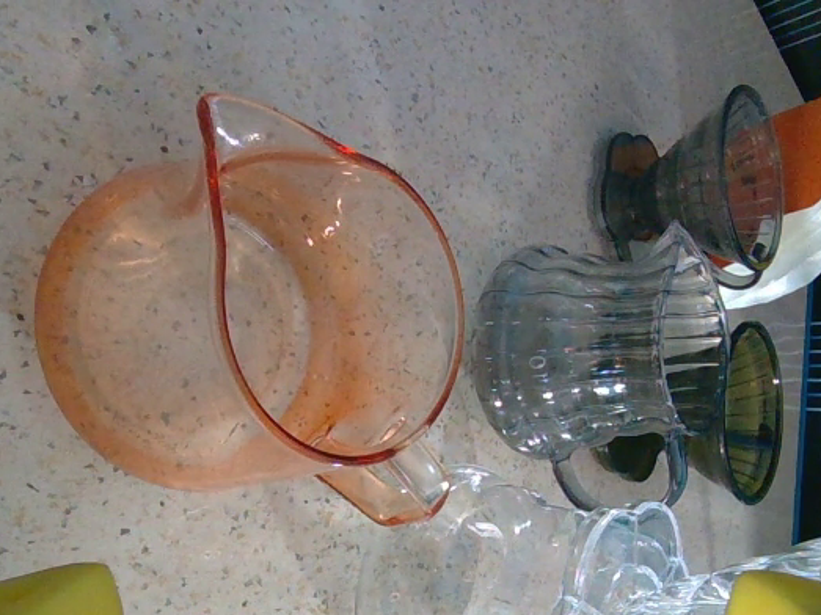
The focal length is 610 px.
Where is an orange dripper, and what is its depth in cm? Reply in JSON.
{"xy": [146, 347], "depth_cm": 19.5}
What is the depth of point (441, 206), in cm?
29.0
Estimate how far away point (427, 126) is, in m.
0.284
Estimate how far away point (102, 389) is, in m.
0.185
